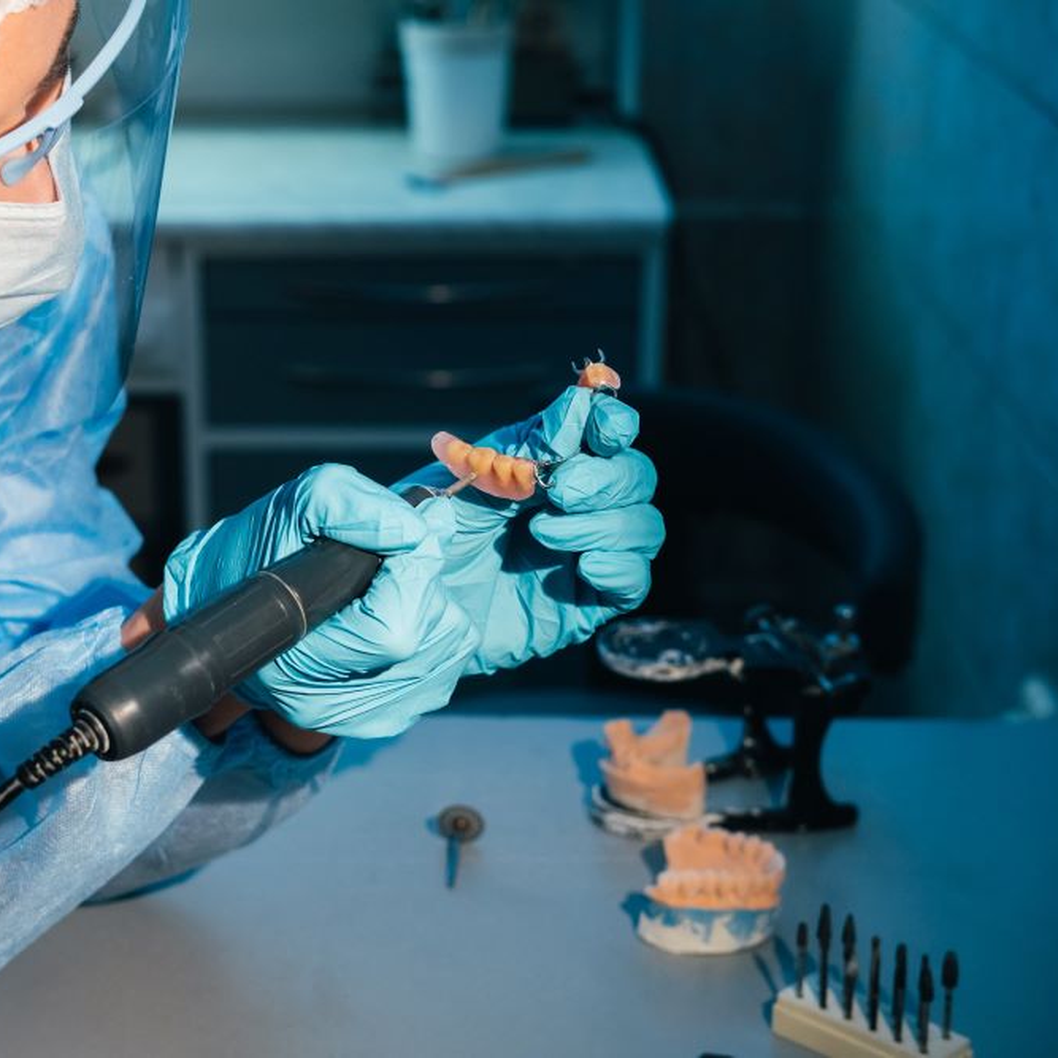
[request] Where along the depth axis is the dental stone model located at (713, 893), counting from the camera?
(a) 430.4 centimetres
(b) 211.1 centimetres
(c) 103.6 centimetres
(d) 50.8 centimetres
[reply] (c)
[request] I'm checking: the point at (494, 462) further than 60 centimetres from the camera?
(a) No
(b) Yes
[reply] (b)
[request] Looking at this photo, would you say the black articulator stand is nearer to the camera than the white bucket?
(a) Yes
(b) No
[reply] (a)
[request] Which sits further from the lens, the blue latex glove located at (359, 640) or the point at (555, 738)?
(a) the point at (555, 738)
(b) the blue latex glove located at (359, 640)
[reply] (a)
